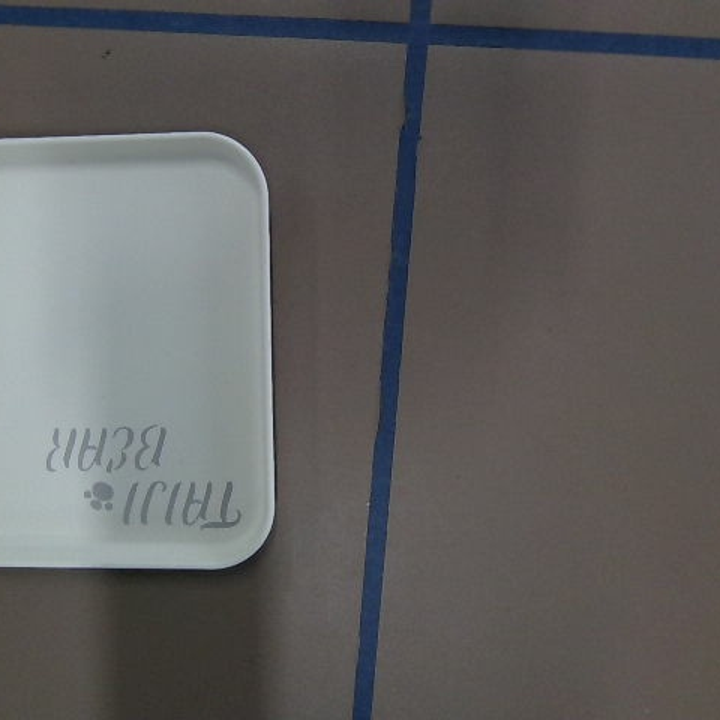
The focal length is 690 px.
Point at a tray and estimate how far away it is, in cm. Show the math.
Location: (56, 299)
Endpoints: (56, 138), (56, 566)
Size in the image = 566 - 138 = 428 px
Real size ≈ 22.4 cm
Distance from the camera = focal length × real size / size in the image = 690 × 22.4 / 428 = 36.1 cm
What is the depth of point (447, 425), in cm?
35.9
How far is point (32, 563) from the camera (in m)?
0.368
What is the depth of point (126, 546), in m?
0.369
